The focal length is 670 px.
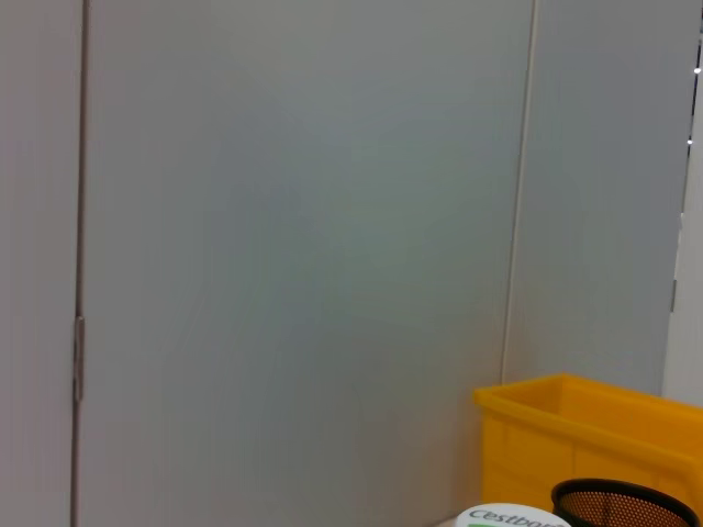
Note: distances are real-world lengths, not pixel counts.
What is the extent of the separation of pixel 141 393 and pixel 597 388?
0.433m

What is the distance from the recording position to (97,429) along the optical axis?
0.372 m

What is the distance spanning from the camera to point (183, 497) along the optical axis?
0.415m

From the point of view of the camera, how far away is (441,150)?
1.767ft

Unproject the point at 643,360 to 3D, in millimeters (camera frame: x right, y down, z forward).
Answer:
(384, 122, 869)

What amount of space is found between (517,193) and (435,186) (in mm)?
120

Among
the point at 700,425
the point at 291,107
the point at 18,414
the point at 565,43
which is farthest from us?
the point at 565,43

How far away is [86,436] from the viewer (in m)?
0.368

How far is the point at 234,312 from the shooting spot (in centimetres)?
42.2

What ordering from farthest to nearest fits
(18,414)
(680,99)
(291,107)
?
(680,99), (291,107), (18,414)

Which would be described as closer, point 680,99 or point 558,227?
point 558,227

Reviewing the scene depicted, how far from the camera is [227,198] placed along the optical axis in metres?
0.408

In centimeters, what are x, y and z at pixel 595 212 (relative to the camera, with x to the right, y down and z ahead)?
(27.3, -5.8, 73.1)

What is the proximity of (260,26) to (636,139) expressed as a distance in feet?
1.748

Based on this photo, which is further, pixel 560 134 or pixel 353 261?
pixel 560 134

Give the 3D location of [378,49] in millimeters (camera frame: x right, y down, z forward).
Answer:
(24, -154, 478)

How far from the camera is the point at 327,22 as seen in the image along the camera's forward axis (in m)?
0.445

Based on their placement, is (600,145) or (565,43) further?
(600,145)

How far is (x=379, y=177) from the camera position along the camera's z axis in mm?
494

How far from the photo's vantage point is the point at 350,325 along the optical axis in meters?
0.494

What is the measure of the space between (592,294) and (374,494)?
14.33 inches

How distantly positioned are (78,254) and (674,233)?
2.595 feet

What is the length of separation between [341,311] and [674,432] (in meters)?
0.318
